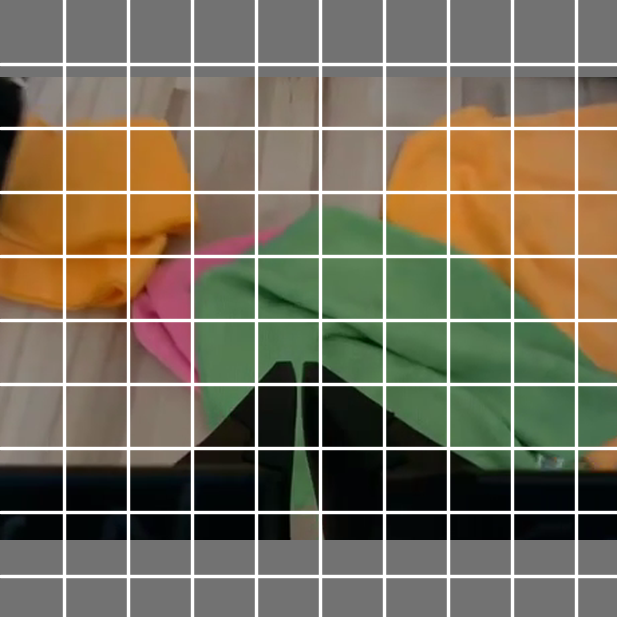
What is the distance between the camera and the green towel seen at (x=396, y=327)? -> Approximately 315 mm
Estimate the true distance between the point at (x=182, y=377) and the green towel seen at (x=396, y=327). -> Approximately 155 mm
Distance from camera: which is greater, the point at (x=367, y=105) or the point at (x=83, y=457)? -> The point at (x=367, y=105)
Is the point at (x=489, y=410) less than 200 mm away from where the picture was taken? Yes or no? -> No
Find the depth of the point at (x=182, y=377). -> Approximately 297 mm
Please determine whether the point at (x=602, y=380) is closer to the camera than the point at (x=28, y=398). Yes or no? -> No
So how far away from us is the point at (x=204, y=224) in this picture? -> Approximately 354 mm
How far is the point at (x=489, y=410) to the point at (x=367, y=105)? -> Approximately 295 mm
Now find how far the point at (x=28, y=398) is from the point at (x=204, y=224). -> Approximately 187 mm
